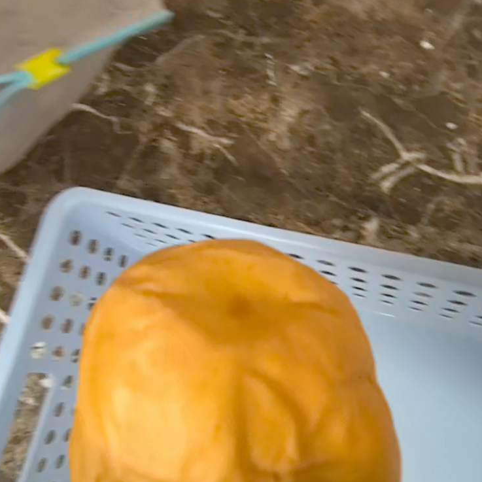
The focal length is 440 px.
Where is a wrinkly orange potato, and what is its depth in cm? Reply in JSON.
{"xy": [236, 450], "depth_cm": 6.4}
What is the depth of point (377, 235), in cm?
26.6
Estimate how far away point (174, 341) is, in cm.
6.8
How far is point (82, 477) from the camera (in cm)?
7.2
